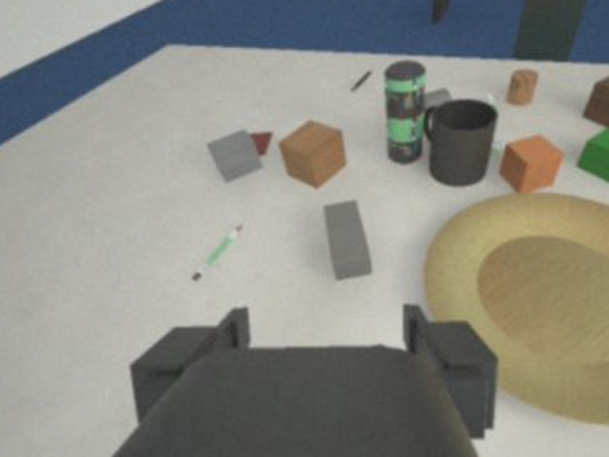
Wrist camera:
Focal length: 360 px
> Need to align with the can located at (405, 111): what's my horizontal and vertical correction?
8.5 cm to the right; 14.5 cm up
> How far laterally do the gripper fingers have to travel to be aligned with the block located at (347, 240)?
0.8 cm to the right
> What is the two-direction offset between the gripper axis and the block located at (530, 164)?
23.2 cm to the right; 7.5 cm up
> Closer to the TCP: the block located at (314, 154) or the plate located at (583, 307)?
the plate
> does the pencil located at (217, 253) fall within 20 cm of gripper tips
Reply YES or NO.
NO
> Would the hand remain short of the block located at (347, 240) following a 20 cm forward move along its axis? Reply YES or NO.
YES
